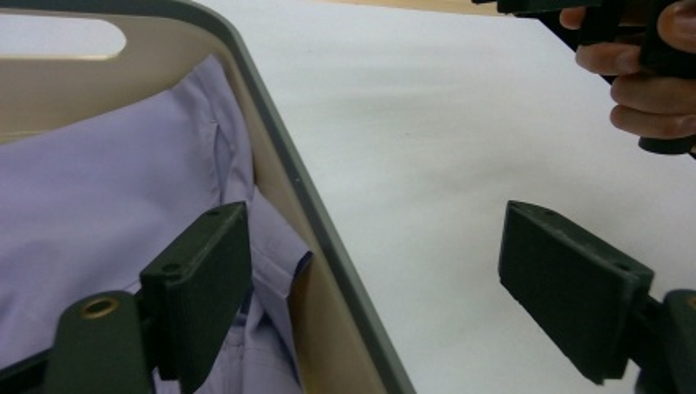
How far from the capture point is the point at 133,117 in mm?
211

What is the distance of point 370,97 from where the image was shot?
35.5cm

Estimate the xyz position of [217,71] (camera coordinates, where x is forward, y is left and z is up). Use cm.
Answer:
(20.2, 7.4, 7.2)

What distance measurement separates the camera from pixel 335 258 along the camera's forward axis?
137mm

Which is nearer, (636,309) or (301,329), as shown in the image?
(636,309)

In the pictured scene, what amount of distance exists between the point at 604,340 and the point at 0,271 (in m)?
0.217

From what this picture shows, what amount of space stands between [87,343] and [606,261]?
0.294 feet

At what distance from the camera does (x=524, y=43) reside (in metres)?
0.576

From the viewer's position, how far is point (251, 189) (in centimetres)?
18.0

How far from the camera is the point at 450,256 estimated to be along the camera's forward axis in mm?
274

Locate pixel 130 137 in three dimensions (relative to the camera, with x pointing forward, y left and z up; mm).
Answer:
(208, 128, 35)

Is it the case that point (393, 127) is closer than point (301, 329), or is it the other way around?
point (301, 329)

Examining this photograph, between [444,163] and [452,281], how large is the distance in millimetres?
120

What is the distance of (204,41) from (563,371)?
1.042ft

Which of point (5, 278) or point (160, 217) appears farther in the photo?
point (160, 217)

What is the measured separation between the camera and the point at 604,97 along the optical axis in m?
0.550

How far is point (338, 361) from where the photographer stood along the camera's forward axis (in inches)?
5.51
